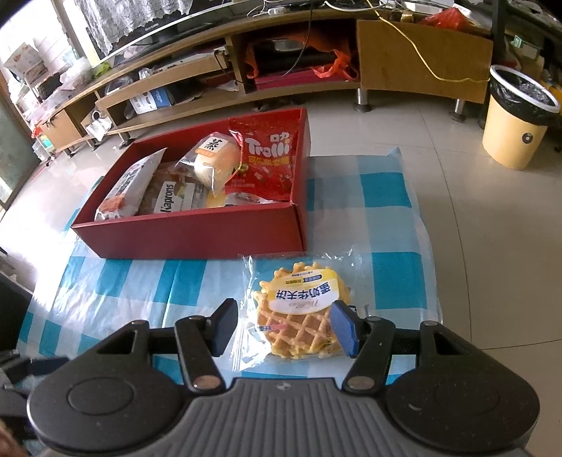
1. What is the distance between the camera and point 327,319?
Approx. 185 mm
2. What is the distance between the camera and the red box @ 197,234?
Approx. 232 mm
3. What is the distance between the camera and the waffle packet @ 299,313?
Approx. 193 mm
